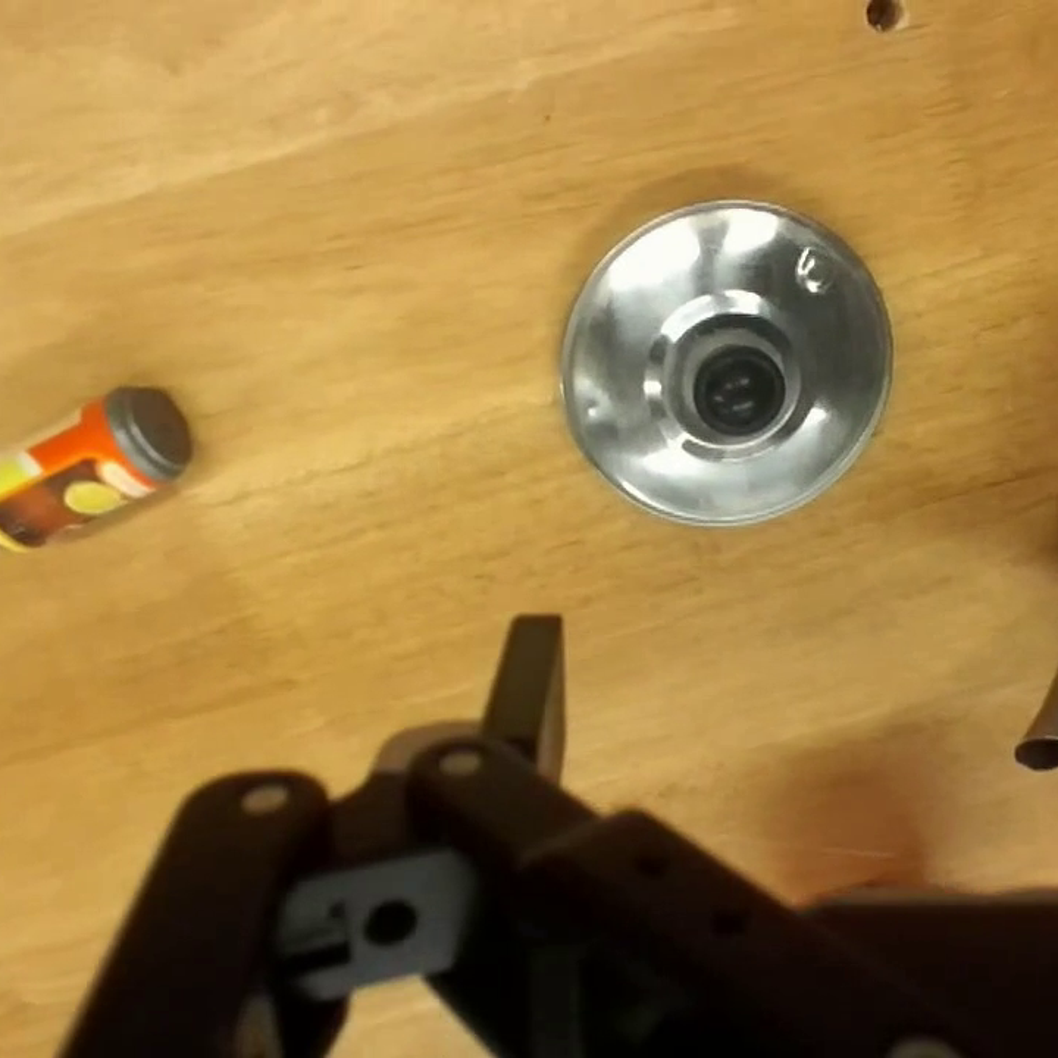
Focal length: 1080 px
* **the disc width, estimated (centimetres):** 9.4
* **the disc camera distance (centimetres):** 29.2
